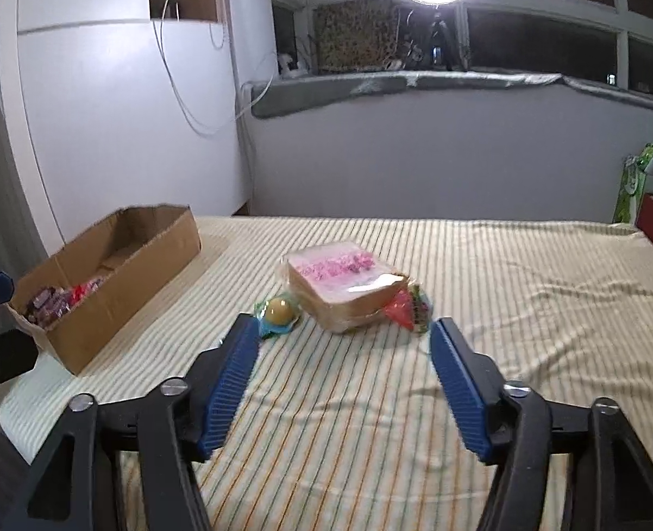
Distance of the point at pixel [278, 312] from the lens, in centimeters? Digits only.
29.3
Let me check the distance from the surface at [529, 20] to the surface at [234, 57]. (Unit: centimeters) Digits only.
129.9
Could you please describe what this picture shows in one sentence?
Two black gripper fingers with blue ridged pads reach over a striped cloth, where a few wrapped items lie near an open cardboard box.
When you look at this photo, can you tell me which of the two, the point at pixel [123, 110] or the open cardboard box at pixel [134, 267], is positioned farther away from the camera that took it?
point at pixel [123, 110]
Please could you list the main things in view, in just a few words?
Gripper, striped cloth, cardboard box, wrapped items, windows
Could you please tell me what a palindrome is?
A palindrome is a word or phrase that reads the same forwards and backwards.
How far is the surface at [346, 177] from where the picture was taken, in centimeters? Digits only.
86.9
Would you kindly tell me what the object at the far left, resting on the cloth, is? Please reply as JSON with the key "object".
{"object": "open cardboard box"}
